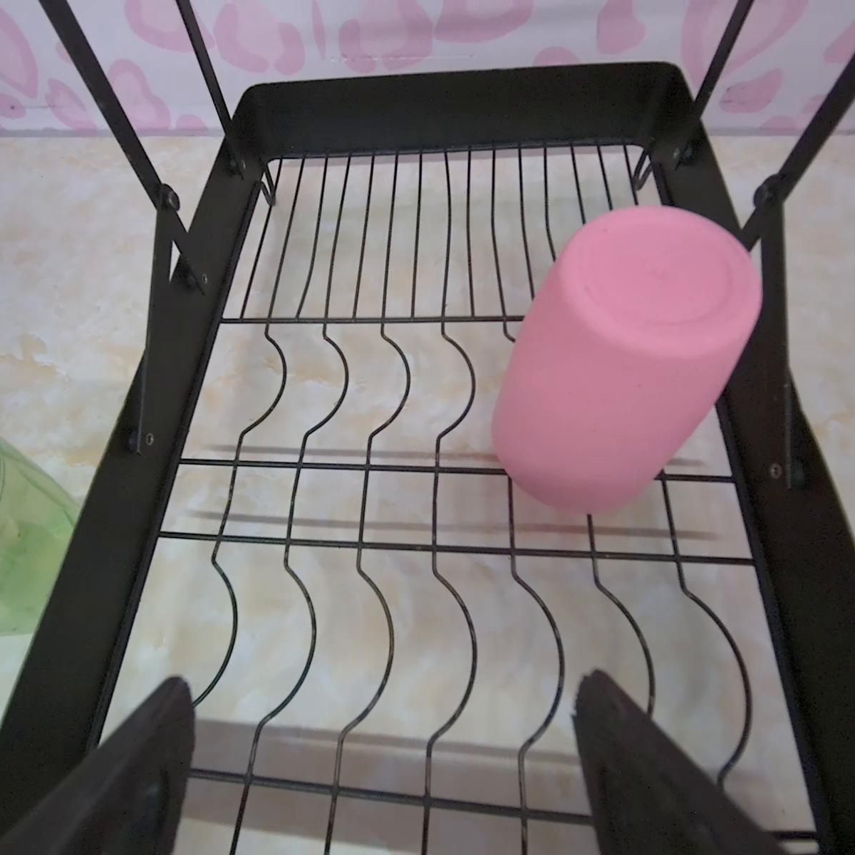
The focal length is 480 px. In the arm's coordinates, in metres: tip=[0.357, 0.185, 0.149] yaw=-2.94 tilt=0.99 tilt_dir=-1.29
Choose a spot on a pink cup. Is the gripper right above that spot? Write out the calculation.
Pink cup: pixel (623, 355)
Spot straight below the gripper: (411, 713)
Error right in the picture ≈ 0.074 m
Error up in the picture ≈ 0.086 m
Picture right, in the arm's axes = (cos(yaw), sin(yaw)) = (cos(-2.94), sin(-2.94)) = (-0.980, -0.200)
Picture up, in the arm's axes = (-sin(yaw), cos(yaw)) = (0.200, -0.980)
Move = error right · picture right + error up · picture up = 0.074 · (-0.980, -0.200) + 0.086 · (0.200, -0.980) = (-0.055, -0.099) m
New position = tip + move = (0.357, 0.185) + (-0.055, -0.099) = (0.302, 0.086) m
Length of the move = √((-0.055)² + (-0.099)²) = 0.113 m
Lined up (within 0.02 m)? 0.113 ≥ 0.02, so no
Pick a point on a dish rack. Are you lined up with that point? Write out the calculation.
Dish rack: pixel (112, 533)
Spot straight below the gripper: (411, 713)
Error right in the picture ≈ -0.125 m
Error up in the picture ≈ 0.065 m
Picture right, in the arm's axes = (cos(yaw), sin(yaw)) = (cos(-2.94), sin(-2.94)) = (-0.980, -0.200)
Picture up, in the arm's axes = (-sin(yaw), cos(yaw)) = (0.200, -0.980)
Move = error right · picture right + error up · picture up = -0.125 · (-0.980, -0.200) + 0.065 · (0.200, -0.980) = (0.136, -0.039) m
New position = tip + move = (0.357, 0.185) + (0.136, -0.039) = (0.493, 0.146) m
Length of the move = √(0.136² + (-0.039)²) = 0.141 m
Lined up (within 0.02 m)? 0.141 ≥ 0.02, so no
